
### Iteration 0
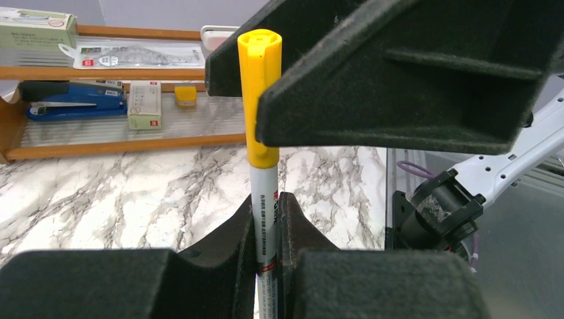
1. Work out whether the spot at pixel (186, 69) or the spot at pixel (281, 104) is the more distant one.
the spot at pixel (186, 69)

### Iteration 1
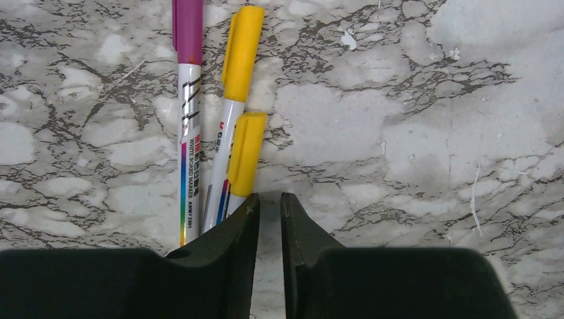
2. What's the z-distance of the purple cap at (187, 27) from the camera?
125 mm
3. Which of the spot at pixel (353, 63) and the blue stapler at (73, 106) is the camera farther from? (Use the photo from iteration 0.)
the blue stapler at (73, 106)
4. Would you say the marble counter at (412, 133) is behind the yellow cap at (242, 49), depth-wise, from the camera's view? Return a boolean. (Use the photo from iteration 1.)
true
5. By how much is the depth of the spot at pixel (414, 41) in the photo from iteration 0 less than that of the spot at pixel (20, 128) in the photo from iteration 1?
65 mm
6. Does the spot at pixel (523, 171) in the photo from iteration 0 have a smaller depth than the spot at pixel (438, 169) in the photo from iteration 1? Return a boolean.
false
